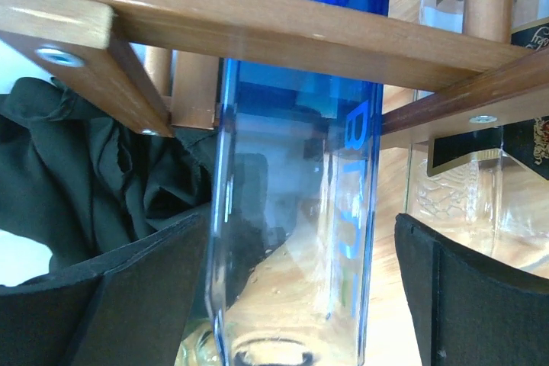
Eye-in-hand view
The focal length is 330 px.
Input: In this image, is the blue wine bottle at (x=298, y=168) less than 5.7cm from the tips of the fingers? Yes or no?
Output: Yes.
